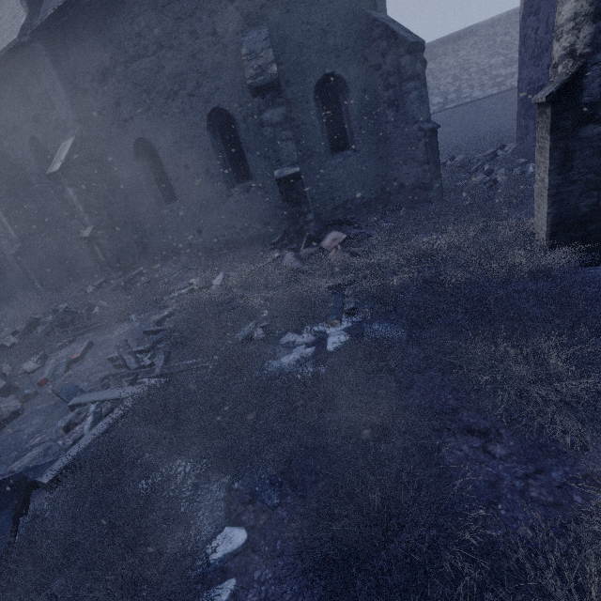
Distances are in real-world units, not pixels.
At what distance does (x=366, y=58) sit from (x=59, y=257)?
42.7 ft

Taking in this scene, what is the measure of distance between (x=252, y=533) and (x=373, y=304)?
3.06 m

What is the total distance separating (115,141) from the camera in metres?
9.31

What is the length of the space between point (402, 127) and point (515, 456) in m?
8.13

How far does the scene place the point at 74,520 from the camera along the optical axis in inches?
93.4

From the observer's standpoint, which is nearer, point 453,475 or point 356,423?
point 453,475

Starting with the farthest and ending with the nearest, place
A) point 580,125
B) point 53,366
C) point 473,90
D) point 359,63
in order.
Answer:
point 473,90
point 359,63
point 53,366
point 580,125

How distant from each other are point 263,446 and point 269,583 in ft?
3.19

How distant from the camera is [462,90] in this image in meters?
26.9

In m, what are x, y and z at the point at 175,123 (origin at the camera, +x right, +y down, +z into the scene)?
(-3.49, -4.93, 8.37)

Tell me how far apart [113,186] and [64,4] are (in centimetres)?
432

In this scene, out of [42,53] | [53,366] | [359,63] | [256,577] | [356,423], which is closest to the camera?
[256,577]

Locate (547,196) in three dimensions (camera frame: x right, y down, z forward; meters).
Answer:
(3.30, -1.39, 4.03)

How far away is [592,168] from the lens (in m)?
3.72

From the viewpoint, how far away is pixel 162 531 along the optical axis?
7.16 ft

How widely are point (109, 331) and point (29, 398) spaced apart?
85.3 inches

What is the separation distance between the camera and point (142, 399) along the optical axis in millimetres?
3955

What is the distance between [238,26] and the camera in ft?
22.1

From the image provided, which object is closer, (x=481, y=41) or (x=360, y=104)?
(x=360, y=104)

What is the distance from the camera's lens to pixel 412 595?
1486mm

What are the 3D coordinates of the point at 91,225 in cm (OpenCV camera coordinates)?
(-647, -231, 930)

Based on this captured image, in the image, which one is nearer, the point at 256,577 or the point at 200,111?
the point at 256,577

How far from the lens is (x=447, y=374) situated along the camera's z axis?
2.96 meters
